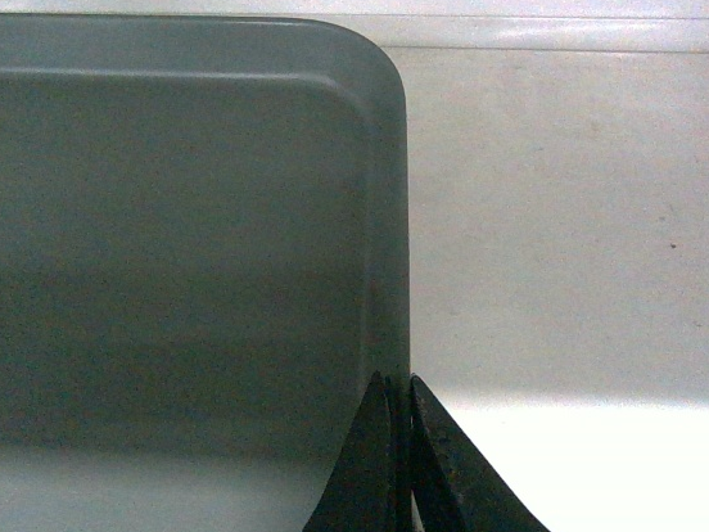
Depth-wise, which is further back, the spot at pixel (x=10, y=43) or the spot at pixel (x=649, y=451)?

spot at pixel (x=649, y=451)

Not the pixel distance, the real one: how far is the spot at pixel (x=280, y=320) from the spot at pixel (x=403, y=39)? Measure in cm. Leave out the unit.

25

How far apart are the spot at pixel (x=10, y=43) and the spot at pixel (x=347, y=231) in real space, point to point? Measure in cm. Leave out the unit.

12

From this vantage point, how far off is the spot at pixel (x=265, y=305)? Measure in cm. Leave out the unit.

12

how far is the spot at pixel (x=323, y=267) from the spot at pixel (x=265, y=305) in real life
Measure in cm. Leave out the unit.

2

